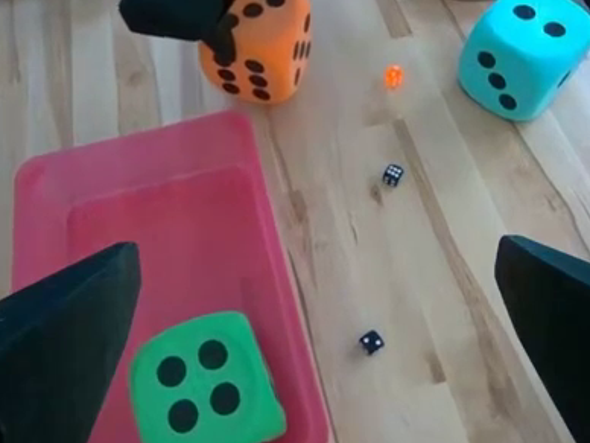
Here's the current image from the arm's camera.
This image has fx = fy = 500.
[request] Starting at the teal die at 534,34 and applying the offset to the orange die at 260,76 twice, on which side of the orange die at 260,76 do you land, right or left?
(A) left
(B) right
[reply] (A) left
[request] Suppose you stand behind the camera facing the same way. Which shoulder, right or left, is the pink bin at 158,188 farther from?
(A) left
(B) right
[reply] (B) right
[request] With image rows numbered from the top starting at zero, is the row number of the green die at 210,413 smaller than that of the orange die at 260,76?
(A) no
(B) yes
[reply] (A) no
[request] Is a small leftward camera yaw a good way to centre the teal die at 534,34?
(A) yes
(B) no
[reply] (B) no
